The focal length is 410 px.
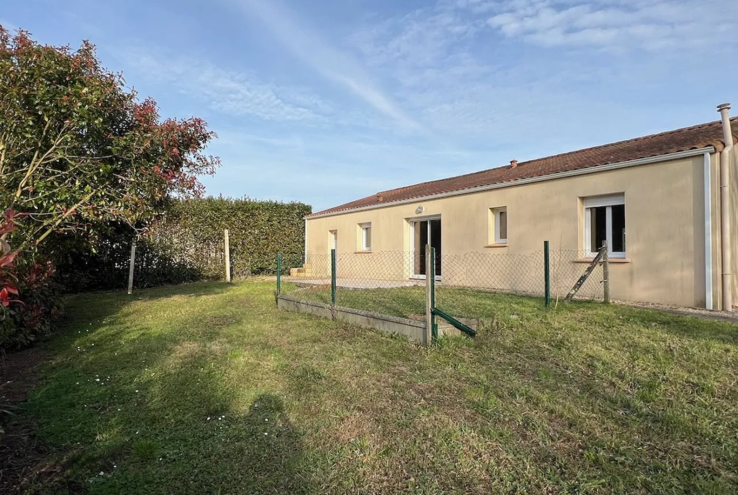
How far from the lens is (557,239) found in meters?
9.13

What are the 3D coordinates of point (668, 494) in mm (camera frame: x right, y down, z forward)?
(1619, 1334, 2227)

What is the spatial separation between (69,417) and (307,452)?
2.05 meters

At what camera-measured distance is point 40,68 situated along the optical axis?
4.73 meters

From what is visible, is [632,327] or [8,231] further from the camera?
[632,327]

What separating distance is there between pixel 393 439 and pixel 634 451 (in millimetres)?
1545

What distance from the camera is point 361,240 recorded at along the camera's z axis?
50.1ft

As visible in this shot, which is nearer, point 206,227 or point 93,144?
point 93,144

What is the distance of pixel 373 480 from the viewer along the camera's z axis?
2.41 metres

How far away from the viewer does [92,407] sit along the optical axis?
11.4 feet

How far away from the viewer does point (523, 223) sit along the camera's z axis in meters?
9.75

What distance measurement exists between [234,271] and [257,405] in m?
12.1

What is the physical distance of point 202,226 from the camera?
1411cm

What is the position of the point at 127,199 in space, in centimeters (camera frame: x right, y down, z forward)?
(-319, -63, 543)

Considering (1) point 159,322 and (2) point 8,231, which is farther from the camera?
(1) point 159,322

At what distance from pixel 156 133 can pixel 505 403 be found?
567 centimetres

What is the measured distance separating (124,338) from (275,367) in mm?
2768

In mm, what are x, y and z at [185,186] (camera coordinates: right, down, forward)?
(-2828, -935, 6352)

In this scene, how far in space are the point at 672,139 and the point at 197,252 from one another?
1353 cm

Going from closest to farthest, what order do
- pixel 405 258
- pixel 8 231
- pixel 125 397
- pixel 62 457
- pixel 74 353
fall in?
pixel 8 231, pixel 62 457, pixel 125 397, pixel 74 353, pixel 405 258

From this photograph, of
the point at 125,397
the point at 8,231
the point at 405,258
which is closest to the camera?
the point at 8,231

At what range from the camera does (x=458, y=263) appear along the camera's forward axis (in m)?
11.4

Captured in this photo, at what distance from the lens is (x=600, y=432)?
2861 millimetres
